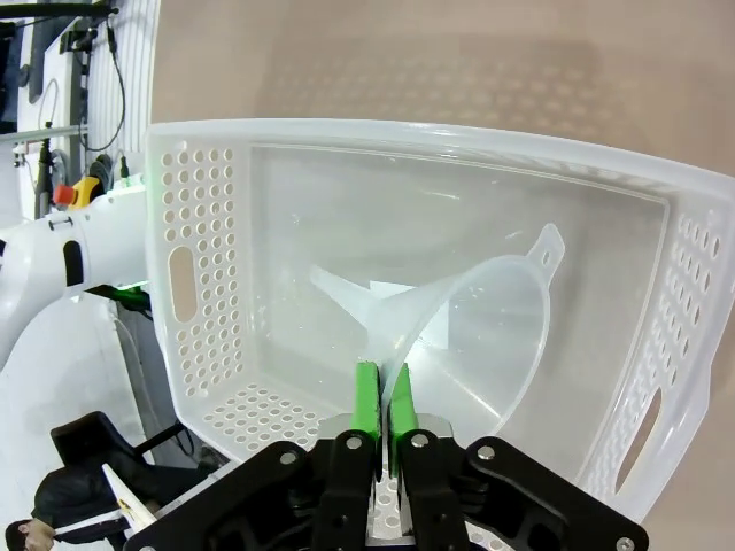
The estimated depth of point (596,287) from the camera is 18 centimetres.
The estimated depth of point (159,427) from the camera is 268 centimetres.
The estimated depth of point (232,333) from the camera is 31 centimetres.
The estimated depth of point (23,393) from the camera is 180 centimetres.
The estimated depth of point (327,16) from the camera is 21 centimetres.
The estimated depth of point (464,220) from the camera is 21 centimetres.
